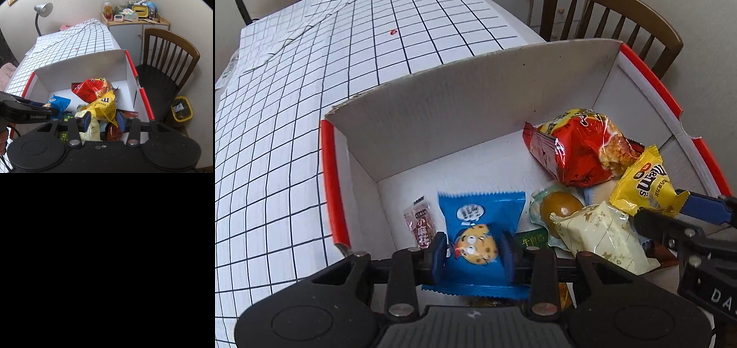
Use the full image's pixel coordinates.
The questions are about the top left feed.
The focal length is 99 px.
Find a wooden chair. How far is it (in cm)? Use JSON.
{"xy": [157, 83], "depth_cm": 65.4}
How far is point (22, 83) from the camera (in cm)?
40.4
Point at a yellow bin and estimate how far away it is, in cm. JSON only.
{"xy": [181, 109], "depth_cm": 70.0}
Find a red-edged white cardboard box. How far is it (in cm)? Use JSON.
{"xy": [79, 72], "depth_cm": 26.9}
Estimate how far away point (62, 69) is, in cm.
25.5
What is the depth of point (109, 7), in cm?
61.8
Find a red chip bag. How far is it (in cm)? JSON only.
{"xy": [92, 90], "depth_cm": 21.7}
